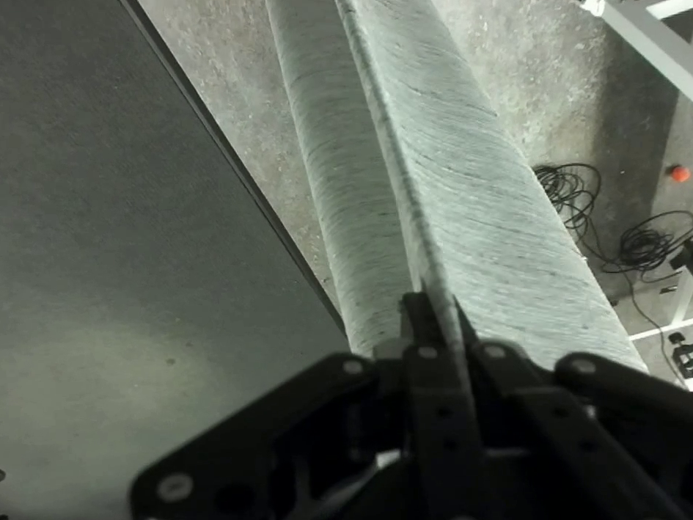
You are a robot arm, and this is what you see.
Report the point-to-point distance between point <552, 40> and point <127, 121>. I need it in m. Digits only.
1.13
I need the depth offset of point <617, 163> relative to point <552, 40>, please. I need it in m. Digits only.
0.38
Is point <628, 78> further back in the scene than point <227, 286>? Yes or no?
No.
